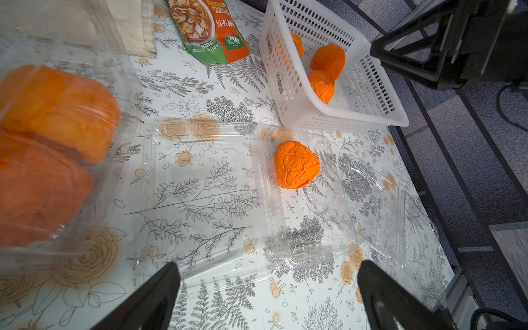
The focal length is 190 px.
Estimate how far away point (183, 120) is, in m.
0.246
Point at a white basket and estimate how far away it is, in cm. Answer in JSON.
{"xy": [363, 107], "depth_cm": 49.4}
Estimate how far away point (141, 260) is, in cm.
17.3
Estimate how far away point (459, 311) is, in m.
0.448
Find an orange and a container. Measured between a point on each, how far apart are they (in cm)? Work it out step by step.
Orange: at (297, 165), depth ≈ 25.2 cm
Container: at (211, 212), depth ≈ 22.3 cm
Difference in the image plane ≈ 12.0 cm
Depth difference = 25.2 − 22.3 = 2.9 cm
Straight-line distance = √(difference in the image plane² + depth difference²) = √(12.0² + 2.9²) = 12.3 cm
